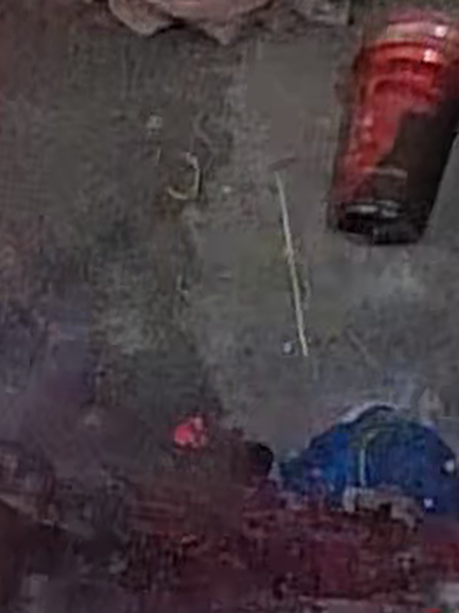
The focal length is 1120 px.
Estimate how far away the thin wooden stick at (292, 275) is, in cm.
74.1
